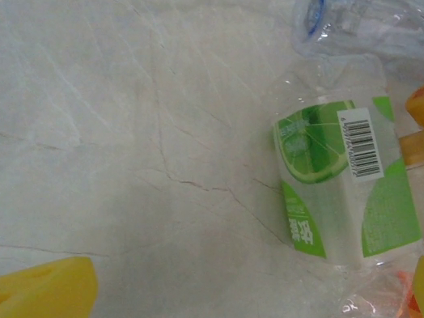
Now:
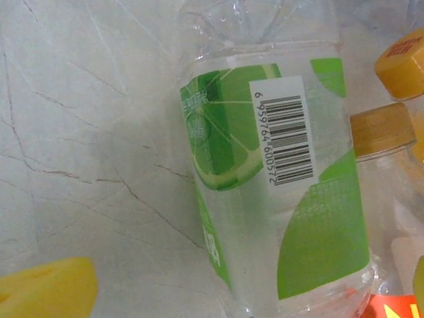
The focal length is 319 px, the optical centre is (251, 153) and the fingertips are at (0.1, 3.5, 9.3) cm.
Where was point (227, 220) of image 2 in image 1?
[324, 203]
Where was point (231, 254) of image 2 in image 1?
[326, 228]
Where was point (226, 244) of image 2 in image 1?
[322, 222]
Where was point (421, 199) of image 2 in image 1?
out of view
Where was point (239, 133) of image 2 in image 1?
[332, 143]
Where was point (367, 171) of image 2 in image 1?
[412, 176]
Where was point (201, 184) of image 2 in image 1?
[298, 183]
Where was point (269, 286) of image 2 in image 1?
[356, 247]
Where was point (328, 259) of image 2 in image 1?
[394, 230]
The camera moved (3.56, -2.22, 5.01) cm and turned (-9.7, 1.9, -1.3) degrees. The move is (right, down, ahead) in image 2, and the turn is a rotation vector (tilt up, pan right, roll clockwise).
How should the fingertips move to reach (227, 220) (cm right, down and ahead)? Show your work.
Same point in image 1: (324, 203)
Lens distortion: small
Without the rotation = (324, 203) rotated by (9.7, -1.9, 1.3) degrees = (312, 150)
Disparity in x = 312 - 227 = 85 px
Pixels from centre = 312 - 251 = 61 px
Depth = (focal length · move right - pixels from centre · move ahead) / disparity = (319 · 3.56 - 61 · 5.01) / 85 = (1135.64 - 305.61) / 85 = 830.03 / 85 = 9.8 cm
Right of the camera = (x - centre x) · depth / focal length = (227 - 251) · 9.8 / 319 = -0.7 cm
Down from the camera = (y - centre y) · depth / focal length = (220 - 153) · 9.8 / 319 = 2.1 cm
Offset = (right, down, depth) - fingertips = (-0.7, 2.1, 9.8) - (0.1, 3.5, 9.3) = (-0.8, -1.4, 0.5) cm
Would closing now pinch that exact spot? maybe
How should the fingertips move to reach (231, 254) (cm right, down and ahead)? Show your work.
Same point in image 1: (326, 228)
Lens distortion: small
Without the rotation = (326, 228) rotated by (9.7, -1.9, 1.3) degrees = (312, 174)
Disparity in x = 312 - 231 = 81 px
Pixels from centre = 312 - 251 = 61 px
Depth = (focal length · move right - pixels from centre · move ahead) / disparity = (319 · 3.56 - 61 · 5.01) / 81 = (1135.64 - 305.61) / 81 = 830.03 / 81 = 10.2 cm
Right of the camera = (x - centre x) · depth / focal length = (231 - 251) · 10.2 / 319 = -0.6 cm
Down from the camera = (y - centre y) · depth / focal length = (254 - 153) · 10.2 / 319 = 3.2 cm
Offset = (right, down, depth) - fingertips = (-0.6, 3.2, 10.2) - (0.1, 3.5, 9.3) = (-0.7, -0.3, 0.9) cm
Would closing now pinch that exact spot? maybe
